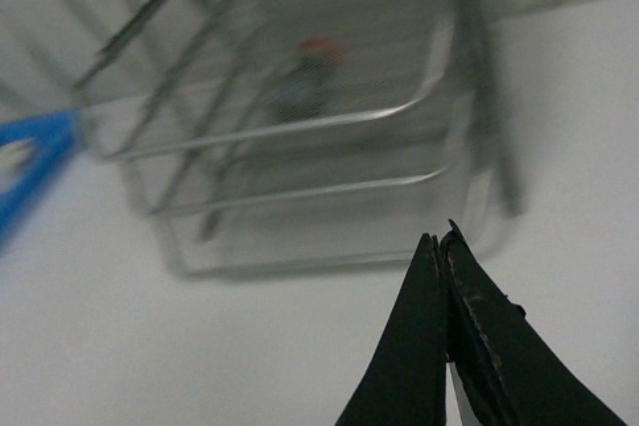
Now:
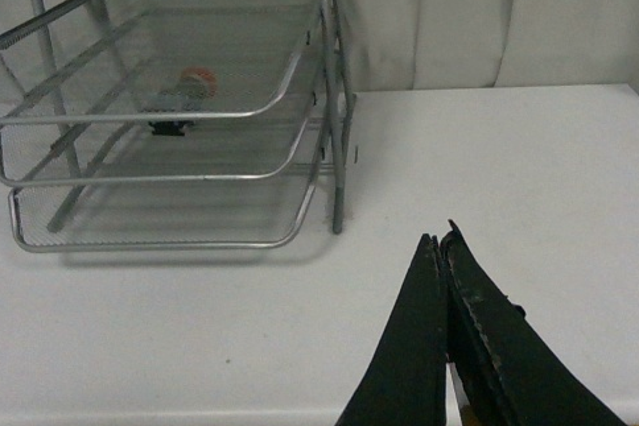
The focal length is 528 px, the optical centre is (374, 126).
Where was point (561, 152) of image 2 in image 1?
out of view
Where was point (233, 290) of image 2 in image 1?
hidden
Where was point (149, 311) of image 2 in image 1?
[320, 333]
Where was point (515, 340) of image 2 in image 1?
on the gripper
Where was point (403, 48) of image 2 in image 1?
out of view
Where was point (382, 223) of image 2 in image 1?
[570, 194]
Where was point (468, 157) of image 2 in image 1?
out of view
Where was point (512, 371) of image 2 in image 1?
on the gripper
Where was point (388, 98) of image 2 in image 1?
[538, 21]
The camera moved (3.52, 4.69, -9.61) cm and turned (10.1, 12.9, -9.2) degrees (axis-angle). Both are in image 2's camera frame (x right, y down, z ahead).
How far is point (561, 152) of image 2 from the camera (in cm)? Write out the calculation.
Match in image 1: out of view, so can't triangulate
Estimated depth ≈ 59.4 cm
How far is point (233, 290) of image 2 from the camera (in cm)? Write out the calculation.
Match in image 1: hidden, so can't triangulate
Estimated depth ≈ 43.6 cm
